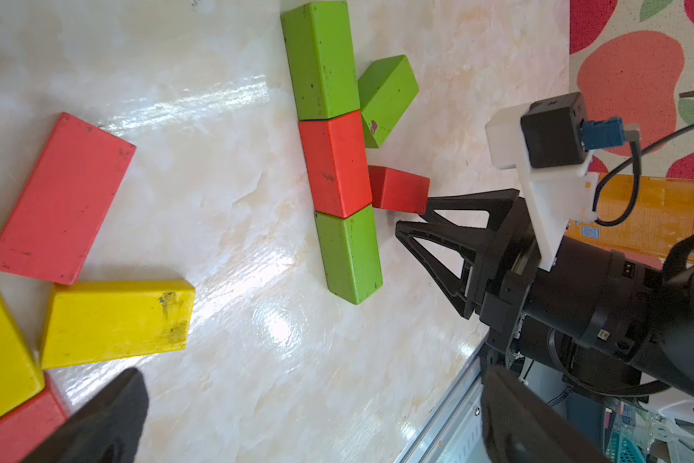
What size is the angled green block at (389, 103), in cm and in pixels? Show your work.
Actual size: about 4.9 cm
Opposite edges: (382, 59), (394, 128)
Size in the image = sqrt((394 - 382)^2 + (128 - 59)^2) = 70 px
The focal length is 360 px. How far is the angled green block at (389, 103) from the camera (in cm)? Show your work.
Depth = focal length * actual size / size in the image = 360 * 4.9 / 70 = 25.2 cm
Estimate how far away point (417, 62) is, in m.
0.31
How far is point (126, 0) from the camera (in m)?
0.16
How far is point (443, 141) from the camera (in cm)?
34.6
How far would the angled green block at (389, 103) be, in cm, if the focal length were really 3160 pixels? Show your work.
Depth = focal length * actual size / size in the image = 3160 * 4.9 / 70 = 221.2 cm
